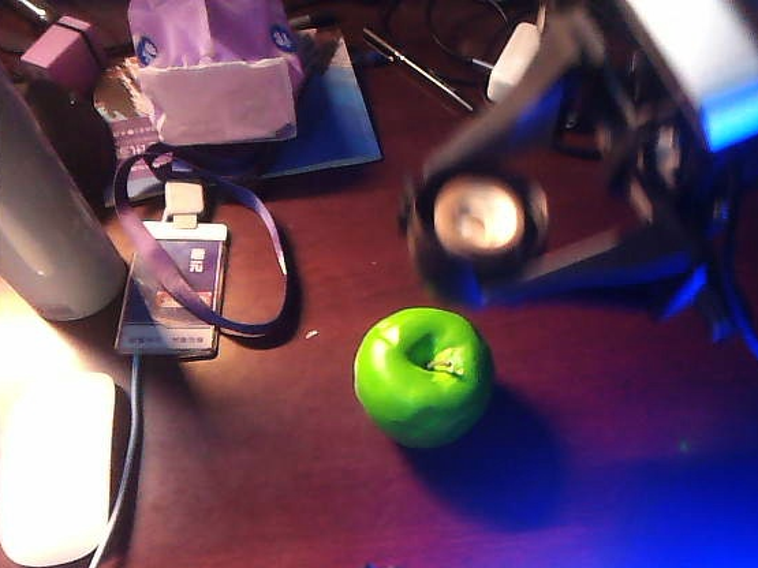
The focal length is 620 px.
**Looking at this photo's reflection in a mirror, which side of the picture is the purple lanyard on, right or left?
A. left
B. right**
B. right

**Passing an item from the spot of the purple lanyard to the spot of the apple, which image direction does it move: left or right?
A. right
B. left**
A. right

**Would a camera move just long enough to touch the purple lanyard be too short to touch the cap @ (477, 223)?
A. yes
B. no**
B. no

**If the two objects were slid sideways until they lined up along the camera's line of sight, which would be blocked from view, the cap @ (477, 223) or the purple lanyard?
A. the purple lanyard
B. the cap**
A. the purple lanyard

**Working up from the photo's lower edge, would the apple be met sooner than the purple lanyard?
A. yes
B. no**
A. yes

